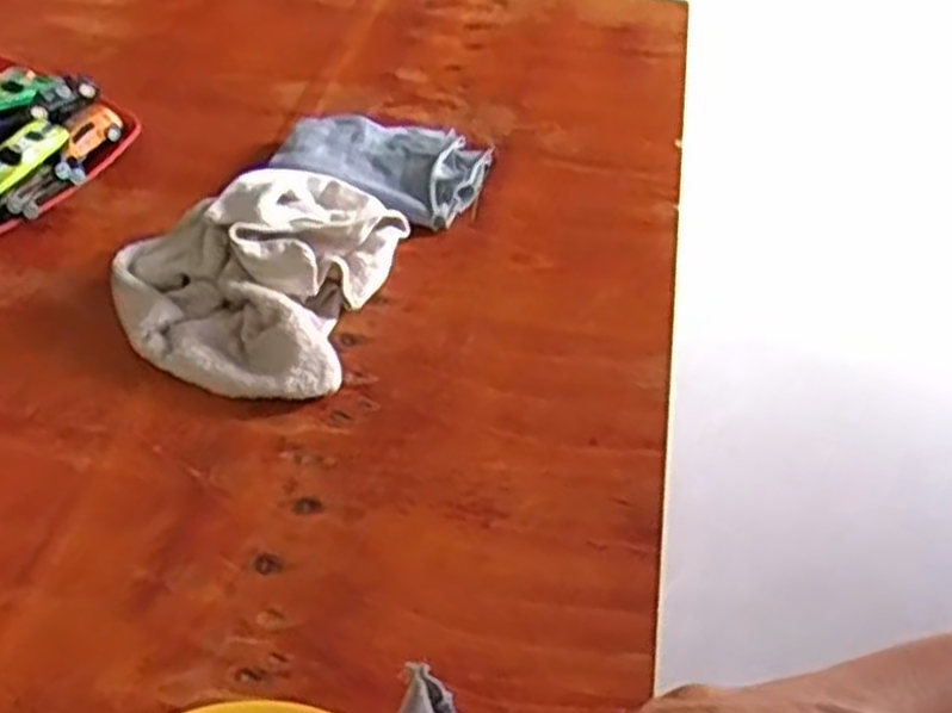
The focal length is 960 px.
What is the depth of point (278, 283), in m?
0.554
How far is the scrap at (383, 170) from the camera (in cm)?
68.1
